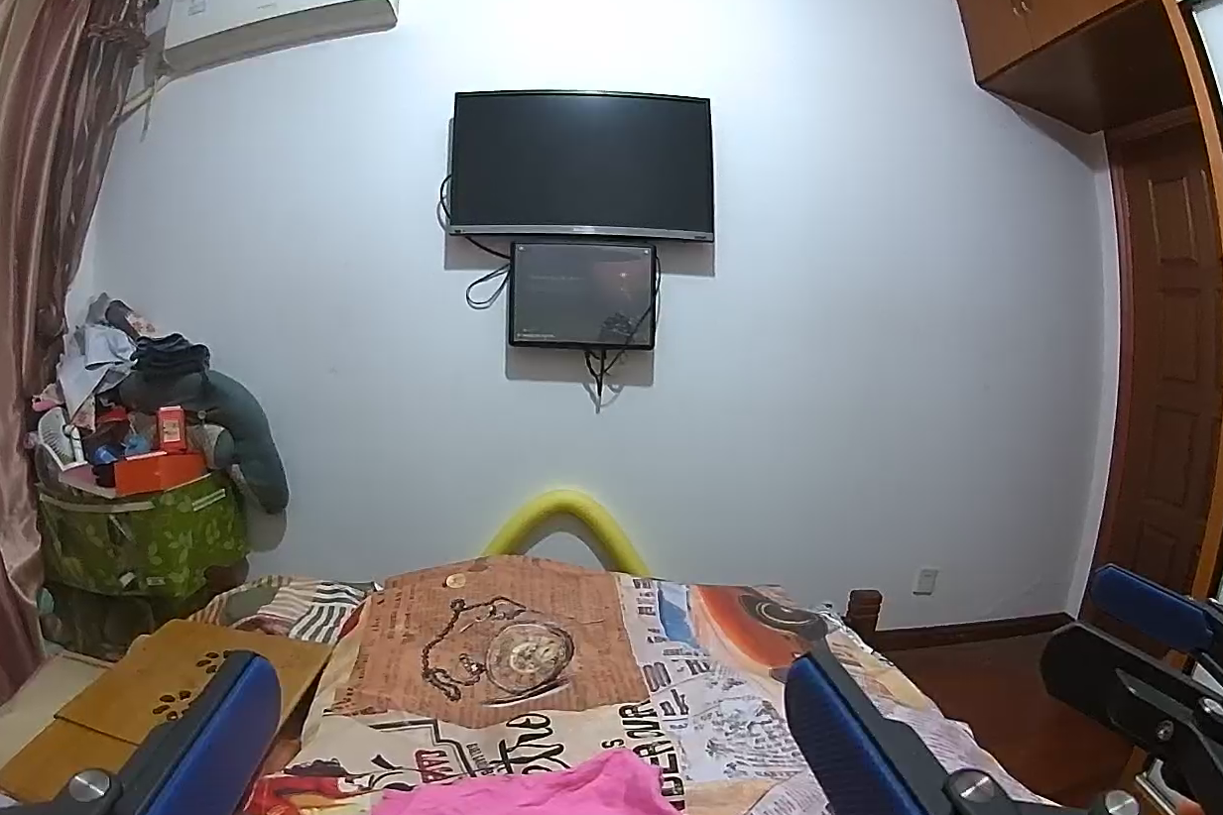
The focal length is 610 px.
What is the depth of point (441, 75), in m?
1.524
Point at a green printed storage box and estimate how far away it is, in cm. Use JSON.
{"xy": [144, 534], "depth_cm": 138.5}
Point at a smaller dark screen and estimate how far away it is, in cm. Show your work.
Pixel: (582, 293)
Edge pixels: (509, 291), (653, 297)
Apparent size = √((653 − 509)² + (297 − 291)²) = 144 px
True size ≈ 38.9 cm
Distance from the camera = focal length × true size / apparent size = 610 × 38.9 / 144 = 164.8 cm
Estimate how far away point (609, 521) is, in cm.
177.5
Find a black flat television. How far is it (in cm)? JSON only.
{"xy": [582, 165], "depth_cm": 151.0}
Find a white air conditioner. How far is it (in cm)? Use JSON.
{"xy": [280, 4], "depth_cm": 134.4}
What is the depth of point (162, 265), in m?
1.683
